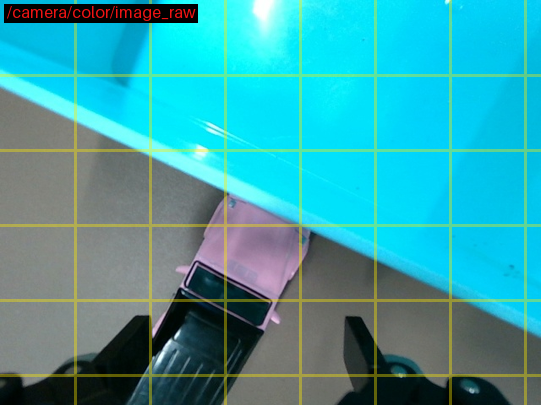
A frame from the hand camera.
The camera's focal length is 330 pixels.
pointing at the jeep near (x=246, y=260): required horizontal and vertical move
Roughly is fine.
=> Left: 0.00 m / up: 0.04 m.
